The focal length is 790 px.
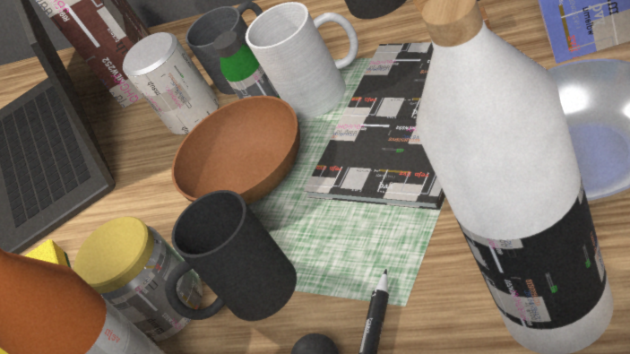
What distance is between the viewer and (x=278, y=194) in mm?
855

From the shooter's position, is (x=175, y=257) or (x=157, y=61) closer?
(x=175, y=257)

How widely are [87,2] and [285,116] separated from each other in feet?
1.01

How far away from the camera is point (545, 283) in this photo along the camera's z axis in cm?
53.5

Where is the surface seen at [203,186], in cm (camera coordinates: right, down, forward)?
(-12.5, 1.1, 89.1)

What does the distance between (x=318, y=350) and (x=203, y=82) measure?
1.450 ft

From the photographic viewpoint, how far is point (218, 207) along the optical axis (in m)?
0.74

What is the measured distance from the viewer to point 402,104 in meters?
0.85

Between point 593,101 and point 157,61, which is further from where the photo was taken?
point 157,61

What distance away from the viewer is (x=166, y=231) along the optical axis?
2.926 ft

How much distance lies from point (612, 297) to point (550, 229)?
154mm

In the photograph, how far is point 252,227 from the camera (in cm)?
69.9

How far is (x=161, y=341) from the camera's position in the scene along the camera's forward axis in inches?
30.94

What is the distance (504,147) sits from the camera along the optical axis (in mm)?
445

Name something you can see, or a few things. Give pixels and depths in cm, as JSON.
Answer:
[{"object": "mug", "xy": [300, 57], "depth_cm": 85.8}, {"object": "laptop", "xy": [27, 155], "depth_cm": 109.6}, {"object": "bottle", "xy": [512, 179], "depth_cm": 46.0}, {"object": "can", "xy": [169, 82], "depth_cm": 93.7}]

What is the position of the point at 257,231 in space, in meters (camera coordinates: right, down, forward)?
(-0.051, 0.049, 0.707)

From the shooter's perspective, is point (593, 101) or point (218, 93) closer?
point (593, 101)

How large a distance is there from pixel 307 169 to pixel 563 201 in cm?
40.7
